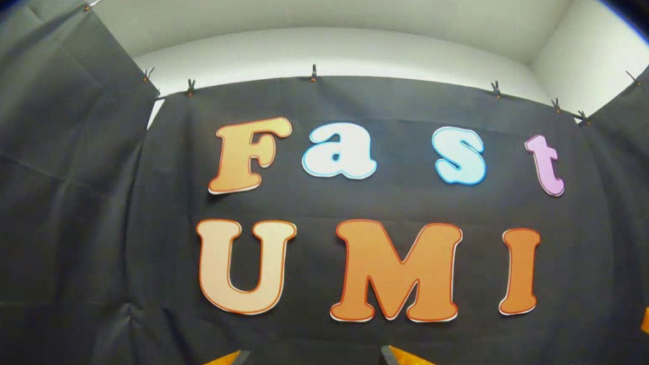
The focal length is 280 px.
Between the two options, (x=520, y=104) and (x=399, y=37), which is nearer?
(x=520, y=104)

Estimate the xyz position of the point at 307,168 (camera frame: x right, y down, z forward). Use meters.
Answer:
(-0.051, -0.048, 0.826)

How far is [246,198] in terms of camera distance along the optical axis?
0.789 meters

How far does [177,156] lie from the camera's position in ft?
2.898

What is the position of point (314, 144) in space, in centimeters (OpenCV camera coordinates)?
(-3.1, -14.1, 87.0)

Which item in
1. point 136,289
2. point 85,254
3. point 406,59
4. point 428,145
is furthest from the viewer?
point 406,59

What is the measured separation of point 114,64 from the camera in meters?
0.741

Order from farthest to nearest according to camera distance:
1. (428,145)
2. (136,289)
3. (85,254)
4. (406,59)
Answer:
(406,59)
(428,145)
(136,289)
(85,254)

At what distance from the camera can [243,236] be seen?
73.6 cm

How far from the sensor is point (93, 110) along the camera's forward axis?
2.118 feet

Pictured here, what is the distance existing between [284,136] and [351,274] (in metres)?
0.541

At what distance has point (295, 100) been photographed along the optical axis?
3.223ft

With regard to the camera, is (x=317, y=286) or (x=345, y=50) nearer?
(x=317, y=286)

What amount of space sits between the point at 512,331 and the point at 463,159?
625mm

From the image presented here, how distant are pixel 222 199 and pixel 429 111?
78.6cm

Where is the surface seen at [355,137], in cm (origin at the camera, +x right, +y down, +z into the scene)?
(10.0, -16.9, 87.4)

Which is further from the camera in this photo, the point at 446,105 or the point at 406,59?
the point at 406,59

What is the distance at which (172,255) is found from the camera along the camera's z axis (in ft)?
2.371

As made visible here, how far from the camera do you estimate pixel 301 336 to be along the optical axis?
61.2 cm

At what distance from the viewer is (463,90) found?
96.8cm

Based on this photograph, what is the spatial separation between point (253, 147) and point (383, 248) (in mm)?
543

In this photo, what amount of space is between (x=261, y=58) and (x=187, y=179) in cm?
132.0

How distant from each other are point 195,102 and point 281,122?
0.444 meters
